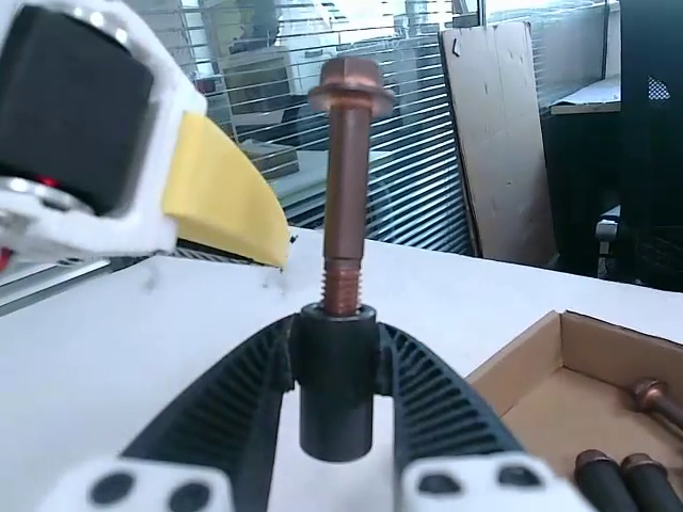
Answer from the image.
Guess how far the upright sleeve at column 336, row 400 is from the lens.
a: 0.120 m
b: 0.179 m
a
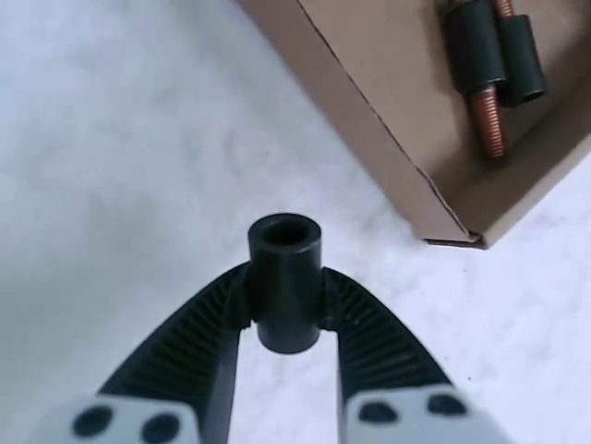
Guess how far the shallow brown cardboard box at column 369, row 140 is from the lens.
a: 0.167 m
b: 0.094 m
a
